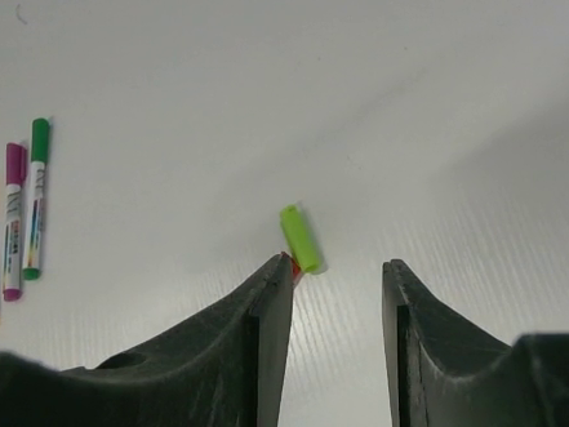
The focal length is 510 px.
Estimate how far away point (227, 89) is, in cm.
37.0
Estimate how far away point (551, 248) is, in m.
0.255
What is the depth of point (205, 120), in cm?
36.9
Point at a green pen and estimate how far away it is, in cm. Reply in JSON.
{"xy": [35, 210], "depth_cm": 40.3}
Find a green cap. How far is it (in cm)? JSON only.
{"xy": [41, 127], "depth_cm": 42.8}
